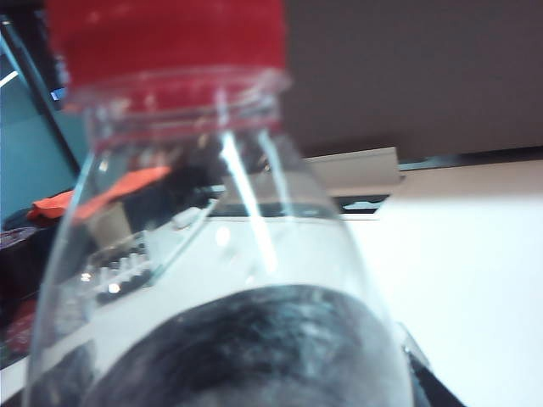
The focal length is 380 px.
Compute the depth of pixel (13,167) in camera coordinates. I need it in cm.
approximately 281.8 centimetres
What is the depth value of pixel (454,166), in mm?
approximately 552 millimetres
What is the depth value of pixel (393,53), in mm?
approximately 496 millimetres
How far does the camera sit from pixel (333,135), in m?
approximately 0.604 metres
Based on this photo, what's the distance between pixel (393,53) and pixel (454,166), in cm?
approximately 18.2 centimetres
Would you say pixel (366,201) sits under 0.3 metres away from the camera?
no
